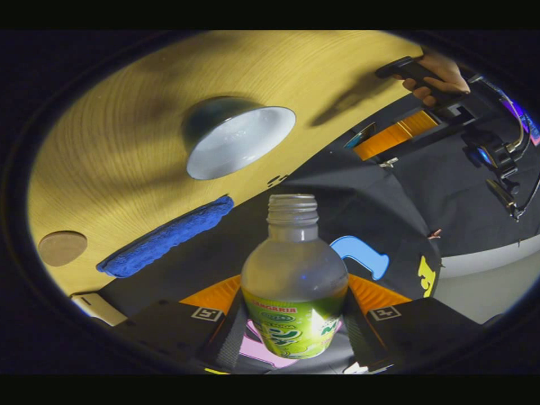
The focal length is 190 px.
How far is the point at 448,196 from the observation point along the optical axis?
0.491m

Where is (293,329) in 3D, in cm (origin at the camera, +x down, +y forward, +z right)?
(8.3, 7.8, 1.0)

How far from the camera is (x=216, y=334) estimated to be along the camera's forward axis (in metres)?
0.055

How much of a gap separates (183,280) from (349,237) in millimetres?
545

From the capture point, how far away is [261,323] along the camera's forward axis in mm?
87

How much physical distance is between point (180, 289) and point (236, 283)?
0.408 metres

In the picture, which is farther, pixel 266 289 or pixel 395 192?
pixel 395 192

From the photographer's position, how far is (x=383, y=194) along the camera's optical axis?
587 mm

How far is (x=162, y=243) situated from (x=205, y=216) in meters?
0.123

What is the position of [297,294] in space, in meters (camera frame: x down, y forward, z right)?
(0.049, 0.074, 0.012)

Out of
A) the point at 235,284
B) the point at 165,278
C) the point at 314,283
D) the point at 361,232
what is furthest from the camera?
the point at 361,232

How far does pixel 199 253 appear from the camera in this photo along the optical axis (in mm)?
479

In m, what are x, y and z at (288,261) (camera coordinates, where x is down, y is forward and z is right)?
(0.033, 0.084, 0.008)

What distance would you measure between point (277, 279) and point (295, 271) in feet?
0.033

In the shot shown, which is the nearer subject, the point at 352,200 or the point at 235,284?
the point at 235,284

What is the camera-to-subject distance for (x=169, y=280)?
398 millimetres

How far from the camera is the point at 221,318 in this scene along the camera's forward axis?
0.069m

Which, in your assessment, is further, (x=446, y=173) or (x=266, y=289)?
(x=446, y=173)

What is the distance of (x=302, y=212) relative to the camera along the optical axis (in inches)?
3.61

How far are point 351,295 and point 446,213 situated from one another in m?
0.842

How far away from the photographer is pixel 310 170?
2.122 ft

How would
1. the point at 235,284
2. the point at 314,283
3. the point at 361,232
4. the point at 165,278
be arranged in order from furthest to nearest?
the point at 361,232 → the point at 165,278 → the point at 235,284 → the point at 314,283

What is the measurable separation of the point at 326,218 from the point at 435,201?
1.686 ft
